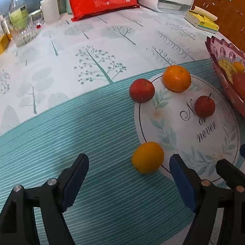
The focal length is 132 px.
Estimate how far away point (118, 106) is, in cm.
17.9
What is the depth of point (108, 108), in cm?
17.7
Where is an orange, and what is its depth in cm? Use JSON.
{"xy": [177, 78], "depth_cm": 17.6}
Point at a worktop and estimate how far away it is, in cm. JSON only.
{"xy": [85, 63], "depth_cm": 21.4}
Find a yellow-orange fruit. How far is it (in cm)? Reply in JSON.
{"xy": [147, 157], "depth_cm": 12.4}
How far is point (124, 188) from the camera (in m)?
0.13
